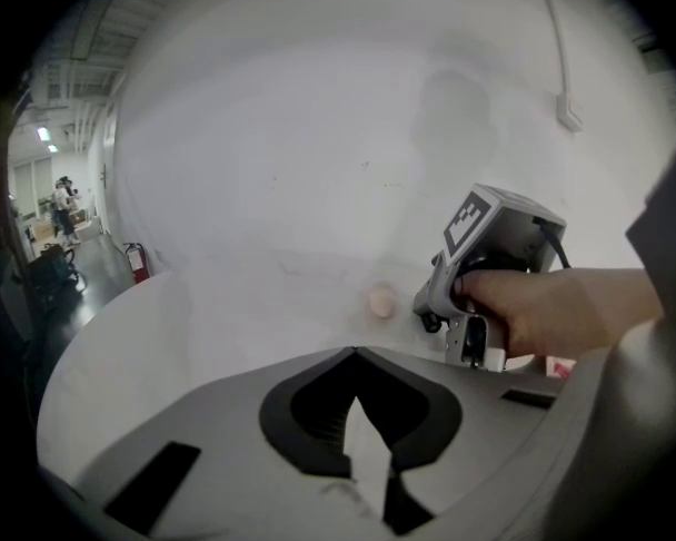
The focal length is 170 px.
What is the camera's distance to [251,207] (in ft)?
1.497

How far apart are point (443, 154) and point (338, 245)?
1.099ft

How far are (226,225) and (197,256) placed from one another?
0.270 m

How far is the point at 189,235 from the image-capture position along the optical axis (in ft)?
1.908

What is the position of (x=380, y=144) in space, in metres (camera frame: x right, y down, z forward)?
(0.094, -0.285, 0.315)

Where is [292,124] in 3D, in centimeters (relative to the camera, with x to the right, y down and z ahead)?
(-11.8, -37.0, 33.6)

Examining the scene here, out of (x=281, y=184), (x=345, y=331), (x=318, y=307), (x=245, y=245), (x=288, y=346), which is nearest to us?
(x=288, y=346)

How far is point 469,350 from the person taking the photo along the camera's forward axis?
9.1 cm

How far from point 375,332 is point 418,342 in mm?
59

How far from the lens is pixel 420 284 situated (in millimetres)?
329

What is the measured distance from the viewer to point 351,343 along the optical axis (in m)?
0.181

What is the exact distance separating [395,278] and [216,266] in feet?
1.098

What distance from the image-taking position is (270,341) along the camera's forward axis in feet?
0.537

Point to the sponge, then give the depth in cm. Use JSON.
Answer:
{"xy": [380, 304], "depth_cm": 22.3}

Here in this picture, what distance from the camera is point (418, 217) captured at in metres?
0.358

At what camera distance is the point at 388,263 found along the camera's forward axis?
403mm

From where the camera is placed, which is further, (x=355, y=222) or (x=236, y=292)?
(x=355, y=222)

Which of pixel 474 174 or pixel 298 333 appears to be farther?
pixel 474 174
